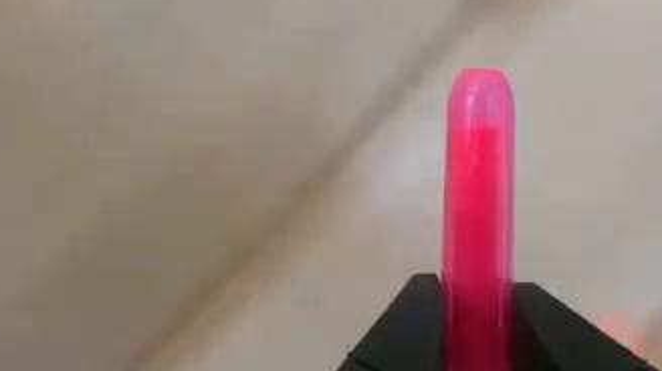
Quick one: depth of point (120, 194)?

165 millimeters

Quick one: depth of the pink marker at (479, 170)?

98 millimeters

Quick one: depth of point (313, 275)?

171 millimeters

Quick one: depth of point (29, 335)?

164 millimeters

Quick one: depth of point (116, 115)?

164 millimeters

